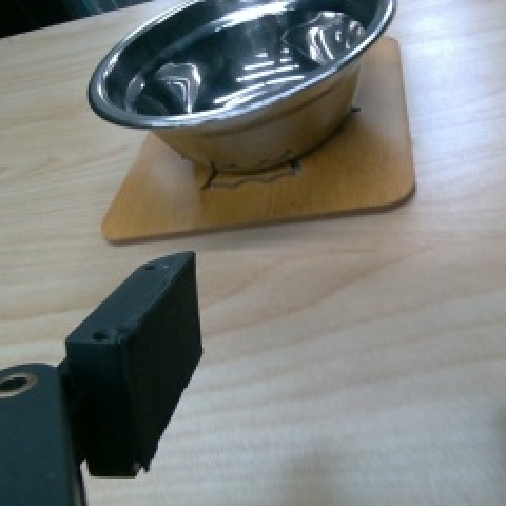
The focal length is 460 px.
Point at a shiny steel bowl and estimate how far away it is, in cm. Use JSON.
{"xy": [230, 76], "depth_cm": 24.3}
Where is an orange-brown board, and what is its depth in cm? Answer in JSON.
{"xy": [178, 199], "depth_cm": 20.6}
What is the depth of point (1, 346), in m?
0.177
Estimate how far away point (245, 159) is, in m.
0.191
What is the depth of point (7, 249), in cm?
21.8
